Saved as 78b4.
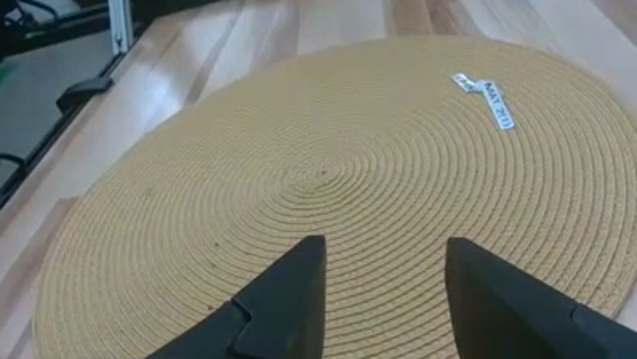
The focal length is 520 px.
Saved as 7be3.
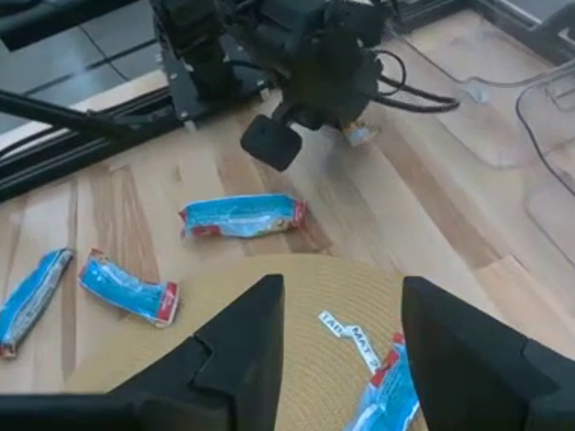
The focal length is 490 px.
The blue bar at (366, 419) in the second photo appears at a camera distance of 13.0 inches.
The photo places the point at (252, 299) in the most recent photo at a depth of 3.6 inches.
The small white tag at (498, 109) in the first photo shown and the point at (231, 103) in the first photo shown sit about 8.9 inches from each other.
